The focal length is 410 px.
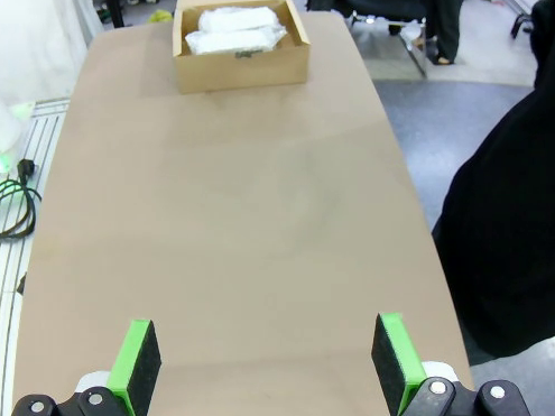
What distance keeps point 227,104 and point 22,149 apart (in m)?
0.53

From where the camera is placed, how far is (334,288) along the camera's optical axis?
1.724ft

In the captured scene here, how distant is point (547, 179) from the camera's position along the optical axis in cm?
44.4

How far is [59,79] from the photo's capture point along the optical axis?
1837 millimetres

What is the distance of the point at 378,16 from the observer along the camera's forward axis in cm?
198.1

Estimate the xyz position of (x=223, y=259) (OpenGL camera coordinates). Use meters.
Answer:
(-0.072, -0.069, -0.545)

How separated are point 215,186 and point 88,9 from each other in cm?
195.6

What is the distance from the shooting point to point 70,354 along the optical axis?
45.8 cm

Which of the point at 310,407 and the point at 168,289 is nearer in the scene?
the point at 310,407

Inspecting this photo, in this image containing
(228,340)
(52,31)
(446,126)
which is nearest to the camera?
(228,340)

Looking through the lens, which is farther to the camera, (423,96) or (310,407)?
(423,96)

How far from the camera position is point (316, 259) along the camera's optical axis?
548mm

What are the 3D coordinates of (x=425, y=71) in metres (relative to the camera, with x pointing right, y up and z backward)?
(0.902, 0.826, -2.279)

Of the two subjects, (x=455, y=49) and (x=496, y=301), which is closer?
(x=496, y=301)

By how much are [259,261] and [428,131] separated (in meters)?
1.71

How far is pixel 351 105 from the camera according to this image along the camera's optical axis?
725mm

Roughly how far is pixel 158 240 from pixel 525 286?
535 millimetres

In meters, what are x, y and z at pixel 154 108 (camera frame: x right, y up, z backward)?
(-0.224, 0.183, -0.711)

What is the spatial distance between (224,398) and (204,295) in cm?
13.7

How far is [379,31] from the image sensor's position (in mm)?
2498

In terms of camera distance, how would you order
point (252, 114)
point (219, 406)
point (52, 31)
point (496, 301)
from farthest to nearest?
point (52, 31), point (252, 114), point (496, 301), point (219, 406)

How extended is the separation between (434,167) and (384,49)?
0.95 metres

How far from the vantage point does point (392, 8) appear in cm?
196.2
